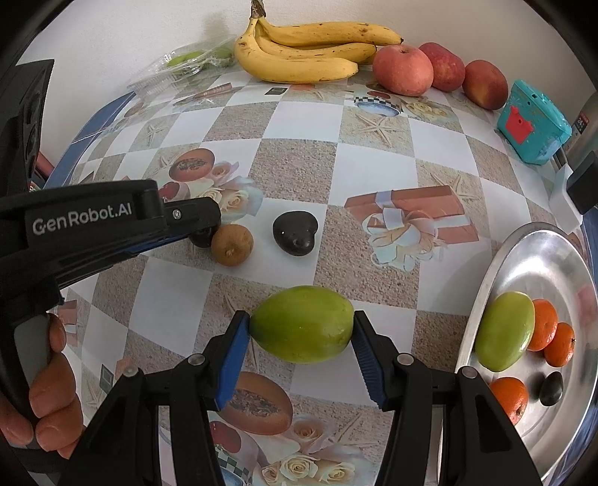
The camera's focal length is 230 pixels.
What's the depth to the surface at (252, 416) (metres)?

0.11 m or so.

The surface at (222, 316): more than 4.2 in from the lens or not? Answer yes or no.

yes

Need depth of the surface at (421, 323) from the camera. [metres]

It's 0.12 m away.

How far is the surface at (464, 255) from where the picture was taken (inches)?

Somewhere near 5 in.

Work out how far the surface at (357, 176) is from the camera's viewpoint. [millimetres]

Roughly 159 mm from the viewpoint.

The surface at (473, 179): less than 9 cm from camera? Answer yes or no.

no

